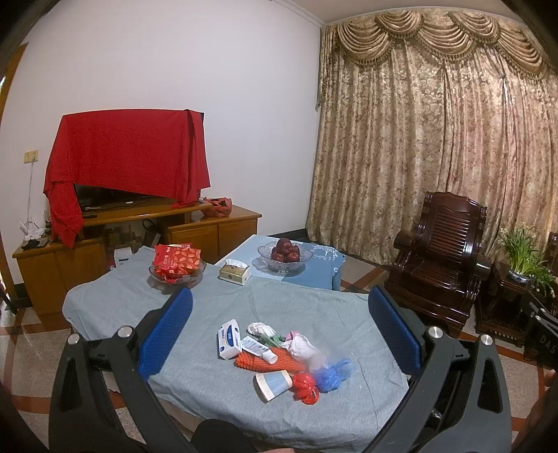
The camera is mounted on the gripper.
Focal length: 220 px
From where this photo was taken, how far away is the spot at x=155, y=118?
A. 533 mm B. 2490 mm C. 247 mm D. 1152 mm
D.

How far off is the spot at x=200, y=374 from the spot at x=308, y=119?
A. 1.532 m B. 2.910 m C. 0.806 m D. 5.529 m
B.

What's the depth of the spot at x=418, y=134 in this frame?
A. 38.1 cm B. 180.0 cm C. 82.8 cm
B.

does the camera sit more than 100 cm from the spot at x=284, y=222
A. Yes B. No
A.

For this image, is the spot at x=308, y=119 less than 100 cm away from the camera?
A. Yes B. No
B.

